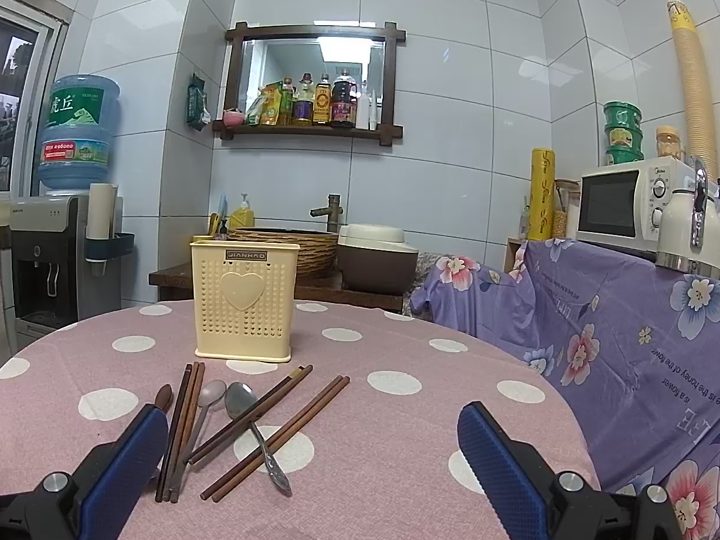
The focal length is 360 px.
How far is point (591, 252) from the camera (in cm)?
73.6
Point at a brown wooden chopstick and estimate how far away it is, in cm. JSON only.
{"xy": [289, 383], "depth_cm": 40.2}
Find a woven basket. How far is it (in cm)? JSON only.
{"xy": [316, 245], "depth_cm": 106.9}
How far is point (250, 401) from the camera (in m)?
0.344
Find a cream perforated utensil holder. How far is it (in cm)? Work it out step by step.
Location: (244, 282)
Opposite edges: (194, 298), (293, 303)
Apparent size = sqrt((293 - 194)^2 + (303 - 298)^2) = 99 px
Actual size ≈ 13.0 cm
Depth = focal length * actual size / apparent size = 360 * 13.0 / 99 = 47.3 cm
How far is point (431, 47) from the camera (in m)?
1.185
